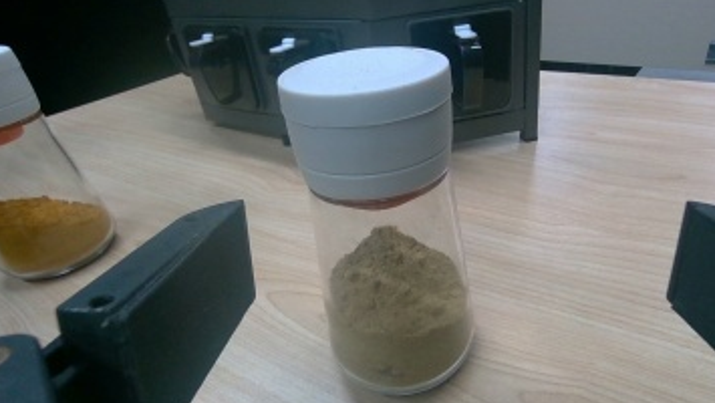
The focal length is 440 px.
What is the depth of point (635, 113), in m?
0.451
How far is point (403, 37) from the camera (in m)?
0.333
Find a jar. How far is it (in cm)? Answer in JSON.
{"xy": [363, 97], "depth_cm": 12.2}
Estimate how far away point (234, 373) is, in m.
0.209
